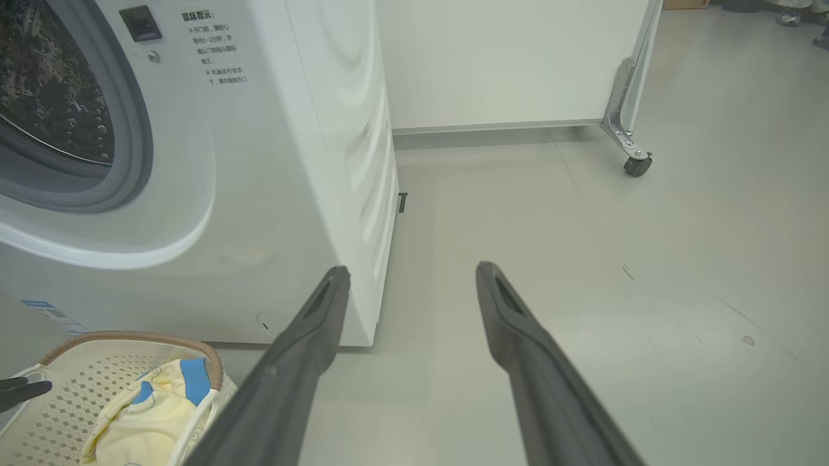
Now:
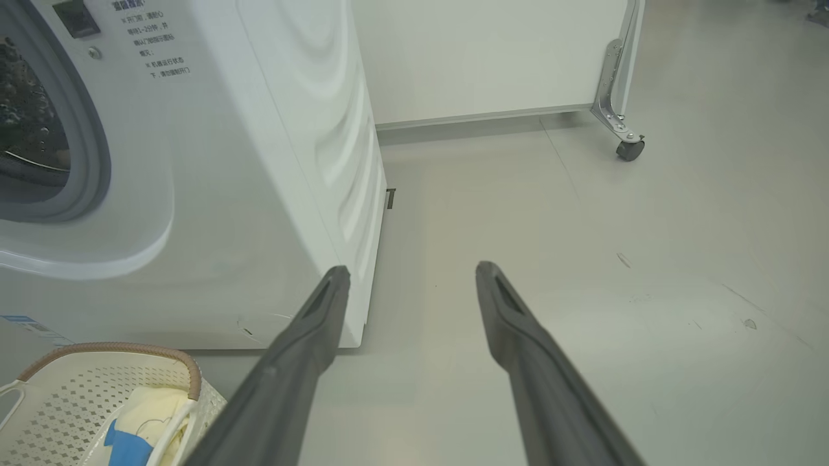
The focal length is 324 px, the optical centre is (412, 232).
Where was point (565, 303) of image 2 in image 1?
[570, 312]
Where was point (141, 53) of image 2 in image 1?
[203, 61]
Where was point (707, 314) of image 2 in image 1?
[708, 329]
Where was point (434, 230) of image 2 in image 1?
[444, 236]
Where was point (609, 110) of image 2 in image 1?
[618, 126]
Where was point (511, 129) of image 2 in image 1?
[522, 140]
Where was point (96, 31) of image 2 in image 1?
[157, 36]
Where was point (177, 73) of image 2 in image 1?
[234, 81]
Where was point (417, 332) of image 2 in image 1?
[426, 334]
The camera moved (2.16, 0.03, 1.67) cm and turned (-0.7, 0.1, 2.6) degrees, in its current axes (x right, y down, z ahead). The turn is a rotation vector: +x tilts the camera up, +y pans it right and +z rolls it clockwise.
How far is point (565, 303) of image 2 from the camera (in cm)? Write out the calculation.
In image 1: (570, 312)
Lens distortion: small
With the camera's turn undone = (570, 312) rotated by (0.7, -0.1, -2.6) degrees = (572, 301)
Parallax in x = 572 - 565 = 7 px, too small to triangulate
Depth by eye: about 51.2 cm
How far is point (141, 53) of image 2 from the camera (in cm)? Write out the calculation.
In image 1: (203, 61)
Lens distortion: too large to triangulate
Depth by eye: about 18.5 cm
